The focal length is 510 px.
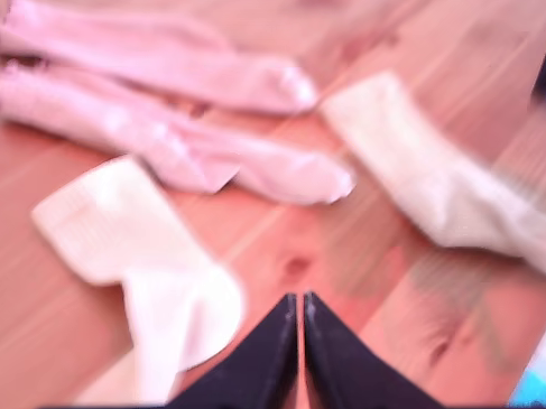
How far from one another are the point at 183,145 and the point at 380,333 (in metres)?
0.173

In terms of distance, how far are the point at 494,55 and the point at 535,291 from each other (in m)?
0.234

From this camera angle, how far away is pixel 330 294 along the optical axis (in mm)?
312

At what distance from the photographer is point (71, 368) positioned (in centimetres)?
27.4

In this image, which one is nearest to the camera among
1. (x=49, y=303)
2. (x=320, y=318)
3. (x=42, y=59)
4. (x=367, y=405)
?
(x=367, y=405)

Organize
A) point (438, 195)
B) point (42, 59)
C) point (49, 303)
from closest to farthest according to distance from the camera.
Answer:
point (49, 303) < point (438, 195) < point (42, 59)

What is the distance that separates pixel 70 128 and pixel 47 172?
0.106 feet

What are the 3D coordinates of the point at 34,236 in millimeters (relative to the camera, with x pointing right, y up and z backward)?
(-145, -20, -312)

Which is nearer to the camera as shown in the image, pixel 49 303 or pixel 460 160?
pixel 49 303

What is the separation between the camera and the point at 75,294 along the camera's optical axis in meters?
0.296

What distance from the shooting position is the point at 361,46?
1.457ft

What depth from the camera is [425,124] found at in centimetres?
39.4

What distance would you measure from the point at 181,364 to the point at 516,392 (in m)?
0.191

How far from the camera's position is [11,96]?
0.339 m

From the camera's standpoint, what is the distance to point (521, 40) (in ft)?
1.554

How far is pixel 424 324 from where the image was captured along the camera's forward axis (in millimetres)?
308

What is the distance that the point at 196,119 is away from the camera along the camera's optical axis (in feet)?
1.238

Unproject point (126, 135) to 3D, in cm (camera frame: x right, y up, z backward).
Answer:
(-9.5, 4.5, -33.1)

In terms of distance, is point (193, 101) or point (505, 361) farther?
point (193, 101)

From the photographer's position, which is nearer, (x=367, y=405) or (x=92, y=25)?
(x=367, y=405)

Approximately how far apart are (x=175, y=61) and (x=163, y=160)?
4.09 inches

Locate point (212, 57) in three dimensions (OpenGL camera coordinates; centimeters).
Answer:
(-4.7, 11.4, -39.3)

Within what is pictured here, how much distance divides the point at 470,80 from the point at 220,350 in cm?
31.4
